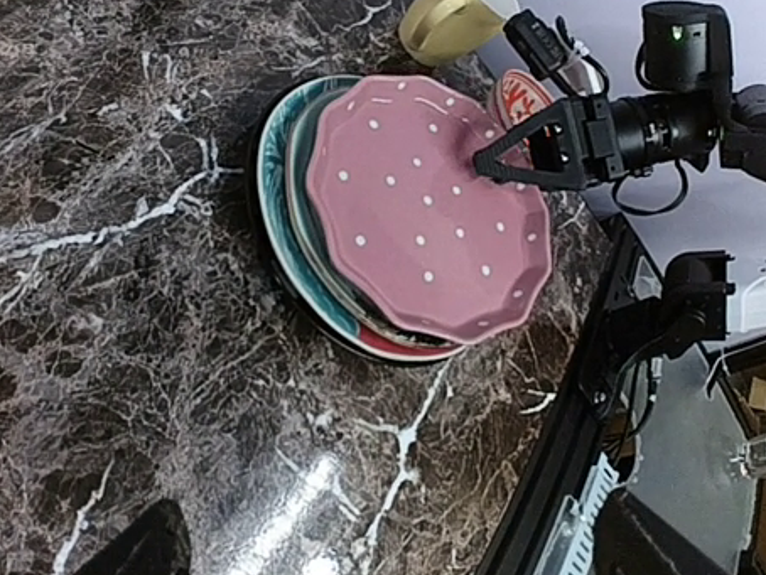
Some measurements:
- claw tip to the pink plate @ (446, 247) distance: 11.9 inches
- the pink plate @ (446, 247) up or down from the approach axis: down
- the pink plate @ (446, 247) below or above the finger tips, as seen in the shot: above
